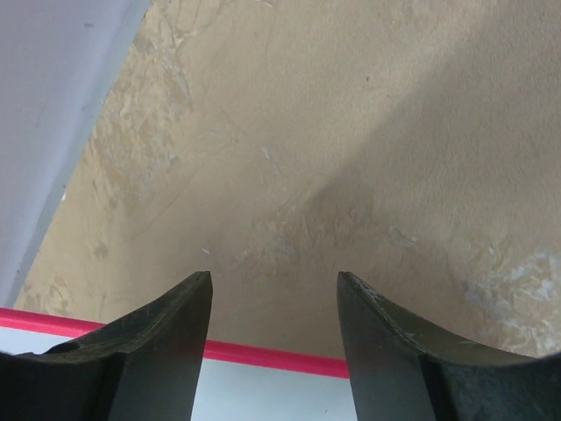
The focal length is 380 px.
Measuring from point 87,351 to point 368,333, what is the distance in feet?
0.20

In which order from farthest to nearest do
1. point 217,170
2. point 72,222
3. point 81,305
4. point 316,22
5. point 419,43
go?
1. point 81,305
2. point 72,222
3. point 217,170
4. point 316,22
5. point 419,43

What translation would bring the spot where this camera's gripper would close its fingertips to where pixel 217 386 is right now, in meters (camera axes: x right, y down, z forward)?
(-0.023, 0.046, 0.011)

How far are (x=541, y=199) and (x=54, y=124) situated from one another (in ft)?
1.17

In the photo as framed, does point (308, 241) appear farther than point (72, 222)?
No

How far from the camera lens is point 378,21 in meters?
0.17

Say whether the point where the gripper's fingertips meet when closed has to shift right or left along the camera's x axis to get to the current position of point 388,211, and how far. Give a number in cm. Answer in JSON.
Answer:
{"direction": "right", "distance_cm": 5.7}

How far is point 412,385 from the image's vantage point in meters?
0.06

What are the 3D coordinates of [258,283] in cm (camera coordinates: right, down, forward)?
(-1.5, 4.8, 24.7)

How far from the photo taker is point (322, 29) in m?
0.19

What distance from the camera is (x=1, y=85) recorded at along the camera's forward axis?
0.887ft

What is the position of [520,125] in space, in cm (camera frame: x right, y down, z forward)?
(9.5, -3.4, 15.1)

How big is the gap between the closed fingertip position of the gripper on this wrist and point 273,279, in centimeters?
9.3

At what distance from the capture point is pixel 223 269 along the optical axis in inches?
10.34

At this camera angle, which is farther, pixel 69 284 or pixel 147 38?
pixel 69 284

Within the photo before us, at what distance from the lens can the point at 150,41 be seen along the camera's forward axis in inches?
9.92

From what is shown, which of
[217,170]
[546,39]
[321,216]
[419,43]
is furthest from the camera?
[217,170]

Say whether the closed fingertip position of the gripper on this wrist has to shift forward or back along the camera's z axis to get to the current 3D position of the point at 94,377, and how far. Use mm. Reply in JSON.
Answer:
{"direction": "back", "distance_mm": 94}

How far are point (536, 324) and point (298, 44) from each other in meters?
0.17

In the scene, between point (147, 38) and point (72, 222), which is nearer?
point (147, 38)

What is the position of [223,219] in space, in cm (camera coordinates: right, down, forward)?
(-3.7, 0.6, 25.1)

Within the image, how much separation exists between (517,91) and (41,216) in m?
0.43

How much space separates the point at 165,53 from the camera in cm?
24.7

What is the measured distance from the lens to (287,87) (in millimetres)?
204

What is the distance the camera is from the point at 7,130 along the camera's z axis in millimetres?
305

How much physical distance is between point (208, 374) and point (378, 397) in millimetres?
94

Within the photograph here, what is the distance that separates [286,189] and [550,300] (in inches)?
5.33
